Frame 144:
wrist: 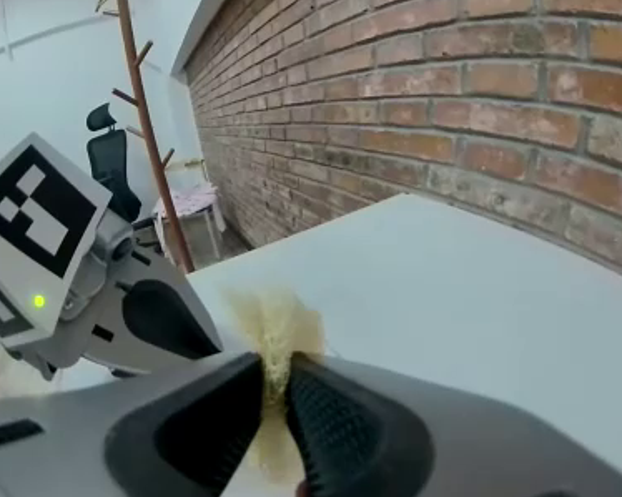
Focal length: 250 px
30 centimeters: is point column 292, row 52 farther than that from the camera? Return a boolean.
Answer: True
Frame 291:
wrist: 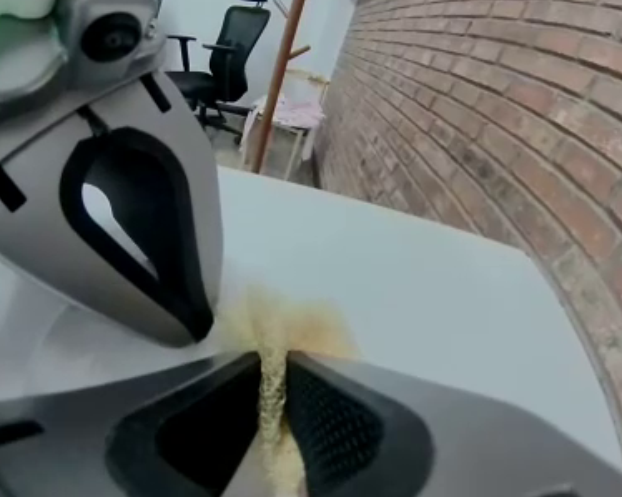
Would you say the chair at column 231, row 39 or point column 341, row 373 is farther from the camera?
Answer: chair at column 231, row 39
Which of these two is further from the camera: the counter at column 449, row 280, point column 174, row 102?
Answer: counter at column 449, row 280
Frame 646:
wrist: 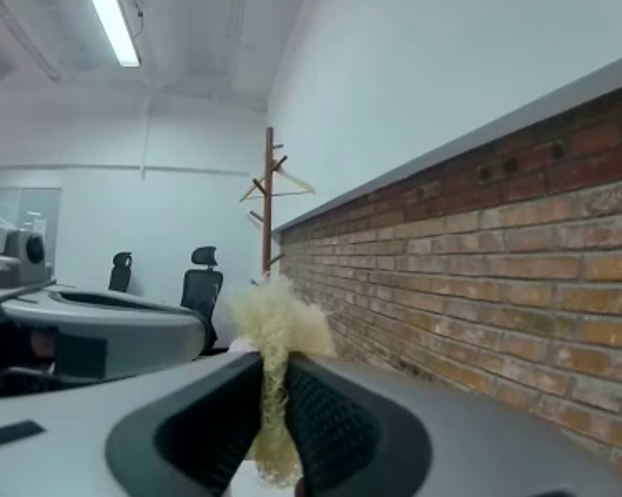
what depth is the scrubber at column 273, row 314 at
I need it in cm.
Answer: 10.8
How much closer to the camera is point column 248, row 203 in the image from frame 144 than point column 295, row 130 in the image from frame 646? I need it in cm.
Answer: 23.4
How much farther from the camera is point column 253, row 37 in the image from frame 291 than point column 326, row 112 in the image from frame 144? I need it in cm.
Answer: 70.0
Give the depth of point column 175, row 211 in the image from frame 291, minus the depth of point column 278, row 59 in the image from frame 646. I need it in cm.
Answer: -203.7
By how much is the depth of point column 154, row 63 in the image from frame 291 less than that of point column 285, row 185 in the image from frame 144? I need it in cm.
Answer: 87.2
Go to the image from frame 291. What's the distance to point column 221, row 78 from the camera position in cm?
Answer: 143.0
